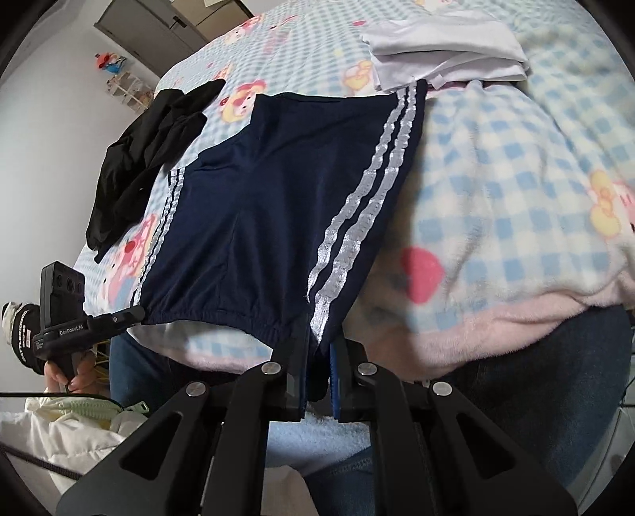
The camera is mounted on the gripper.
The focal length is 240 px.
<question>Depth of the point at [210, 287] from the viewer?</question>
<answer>Close to 8.3 inches.</answer>
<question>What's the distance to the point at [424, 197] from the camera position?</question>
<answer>5.9 inches.</answer>
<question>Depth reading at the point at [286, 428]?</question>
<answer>Somewhere near 9.4 inches.</answer>
